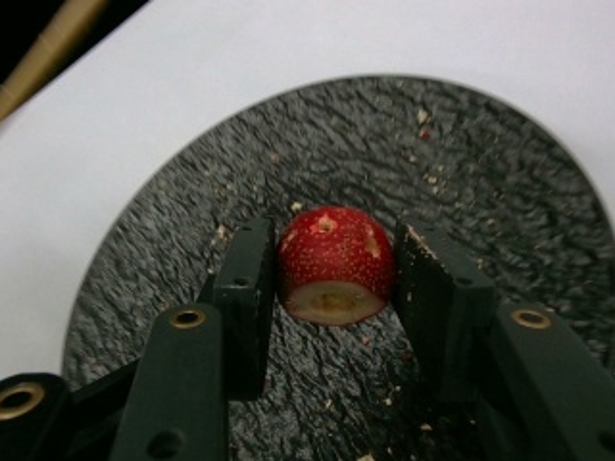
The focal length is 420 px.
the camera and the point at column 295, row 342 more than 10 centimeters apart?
yes
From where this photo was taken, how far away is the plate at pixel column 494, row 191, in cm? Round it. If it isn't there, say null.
15 centimeters
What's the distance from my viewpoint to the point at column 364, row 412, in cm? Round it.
13 centimeters
